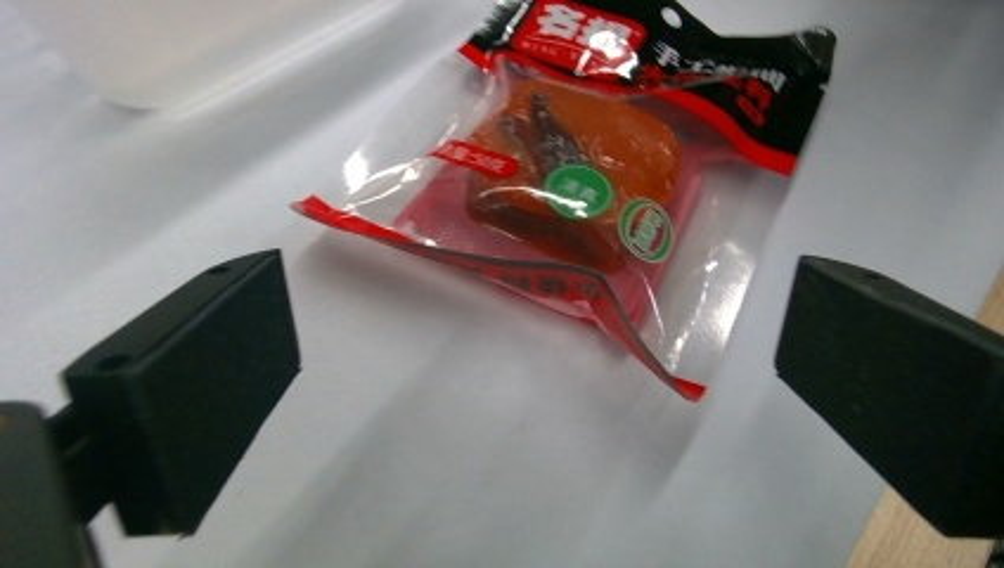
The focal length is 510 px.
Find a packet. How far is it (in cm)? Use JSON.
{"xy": [576, 166], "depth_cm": 13.5}
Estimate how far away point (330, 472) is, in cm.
11.9
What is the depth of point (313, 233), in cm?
15.3
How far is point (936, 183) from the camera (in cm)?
16.4
